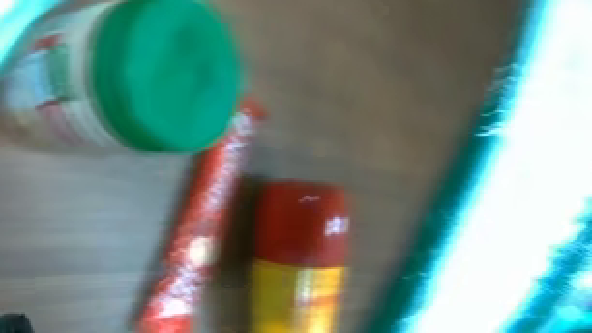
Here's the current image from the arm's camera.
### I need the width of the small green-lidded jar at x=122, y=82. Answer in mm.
58 millimetres

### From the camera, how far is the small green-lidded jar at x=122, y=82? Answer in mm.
231 millimetres

